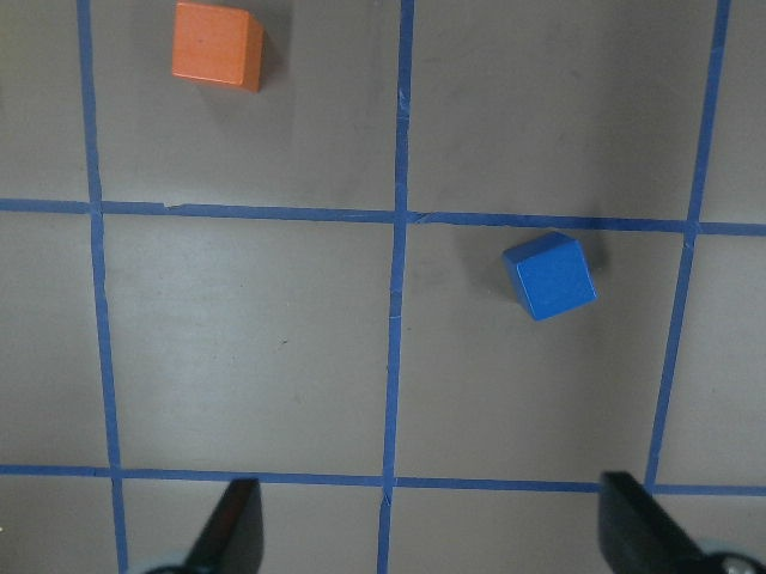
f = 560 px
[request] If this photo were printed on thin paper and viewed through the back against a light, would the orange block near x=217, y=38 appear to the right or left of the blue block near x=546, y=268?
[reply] right
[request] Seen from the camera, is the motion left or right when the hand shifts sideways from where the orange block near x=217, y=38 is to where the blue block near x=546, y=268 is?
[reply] right
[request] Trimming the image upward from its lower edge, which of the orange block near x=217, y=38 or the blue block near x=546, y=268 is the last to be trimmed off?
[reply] the orange block
